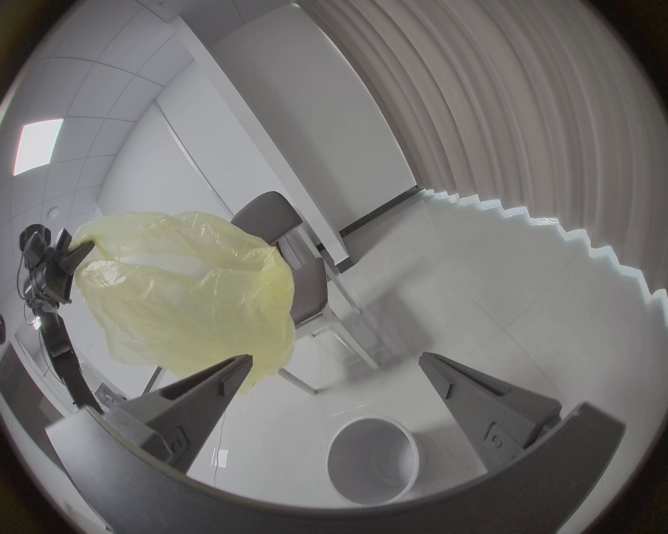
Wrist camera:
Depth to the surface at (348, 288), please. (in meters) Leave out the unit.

1.27

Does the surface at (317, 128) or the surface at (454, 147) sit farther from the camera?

surface at (317, 128)

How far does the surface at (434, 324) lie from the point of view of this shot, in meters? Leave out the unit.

0.70

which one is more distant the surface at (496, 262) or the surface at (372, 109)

surface at (372, 109)

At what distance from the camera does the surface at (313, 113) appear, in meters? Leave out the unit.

1.49

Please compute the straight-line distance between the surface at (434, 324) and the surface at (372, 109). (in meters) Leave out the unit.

2.09

